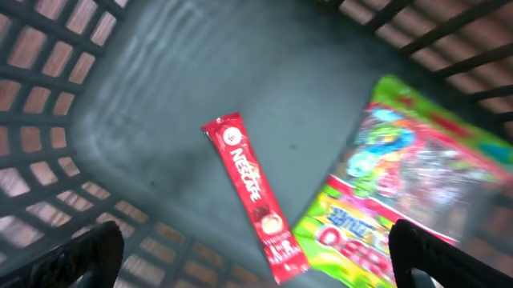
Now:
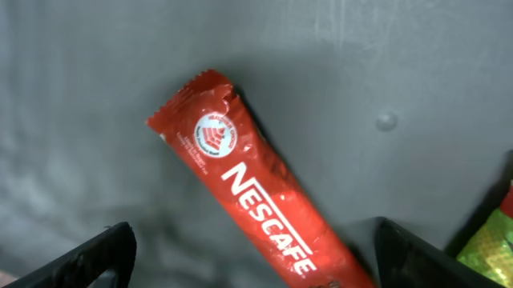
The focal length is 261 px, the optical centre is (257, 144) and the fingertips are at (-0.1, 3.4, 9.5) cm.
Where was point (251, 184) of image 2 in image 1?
[241, 157]
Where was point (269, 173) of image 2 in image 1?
[249, 155]
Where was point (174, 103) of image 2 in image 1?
[217, 122]
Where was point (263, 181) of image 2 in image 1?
[246, 158]
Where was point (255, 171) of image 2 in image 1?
[244, 153]
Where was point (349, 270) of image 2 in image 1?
[272, 202]
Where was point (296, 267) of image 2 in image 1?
[252, 197]
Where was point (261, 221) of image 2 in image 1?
[241, 174]
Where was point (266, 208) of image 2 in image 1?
[245, 168]
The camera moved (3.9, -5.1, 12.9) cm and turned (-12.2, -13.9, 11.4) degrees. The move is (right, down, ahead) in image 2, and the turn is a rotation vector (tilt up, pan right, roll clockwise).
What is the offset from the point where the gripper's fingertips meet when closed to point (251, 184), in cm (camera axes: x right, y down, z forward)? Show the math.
In image 1: (241, 157)
Lens distortion: small
Corrected for the turn = (241, 157) rotated by (12.2, 13.9, -11.4) degrees = (302, 97)
Disparity in y = 97 - 184 = -87 px
Pixels from centre = 97 - 144 = -47 px
Depth = (focal length × move down - pixels from centre × move ahead) / disparity = (261 × (-5.1) - (-47) × 12.9) / (-87) = (-1331.1 - (-606.3)) / (-87) = -724.8 / (-87) = 8.3 cm
Right of the camera = (x - centre x) × depth / focal length = (251 - 257) × 8.3 / 261 = -0.2 cm
Down from the camera = (y - centre y) × depth / focal length = (184 - 144) × 8.3 / 261 = 1.3 cm
From the fingertips = (right, down, depth) - fingertips = (-0.2, 1.3, 8.3) - (-0.1, 3.4, 9.5) = (-0.1, -2.1, -1.2) cm
Between the fingers? no
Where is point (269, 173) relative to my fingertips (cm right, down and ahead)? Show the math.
In image 1: (249, 155)
Lens distortion: small
Corrected for the turn = (249, 155) rotated by (12.2, 13.9, -11.4) degrees = (310, 94)
Disparity in y = 94 - 173 = -79 px
Pixels from centre = 94 - 144 = -50 px
Depth = (focal length × move down - pixels from centre × move ahead) / disparity = (261 × (-5.1) - (-50) × 12.9) / (-79) = (-1331.1 - (-645)) / (-79) = -686.1 / (-79) = 8.7 cm
Right of the camera = (x - centre x) × depth / focal length = (269 - 257) × 8.7 / 261 = 0.4 cm
Down from the camera = (y - centre y) × depth / focal length = (173 - 144) × 8.7 / 261 = 1.0 cm
From the fingertips = (right, down, depth) - fingertips = (0.4, 1.0, 8.7) - (-0.1, 3.4, 9.5) = (0.5, -2.4, -0.8) cm
Between the fingers? no
